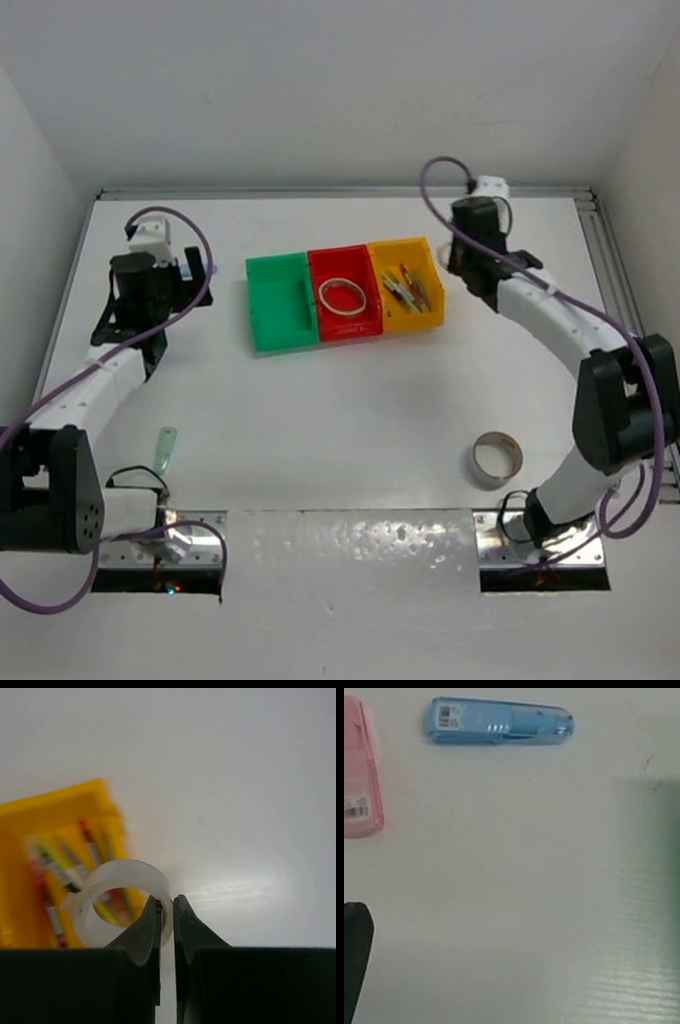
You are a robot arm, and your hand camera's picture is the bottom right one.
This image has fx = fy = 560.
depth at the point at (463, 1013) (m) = 0.287
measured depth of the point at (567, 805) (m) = 0.318
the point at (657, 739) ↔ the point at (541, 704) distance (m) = 0.073
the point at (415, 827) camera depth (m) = 0.314
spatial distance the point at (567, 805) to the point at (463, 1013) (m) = 0.128
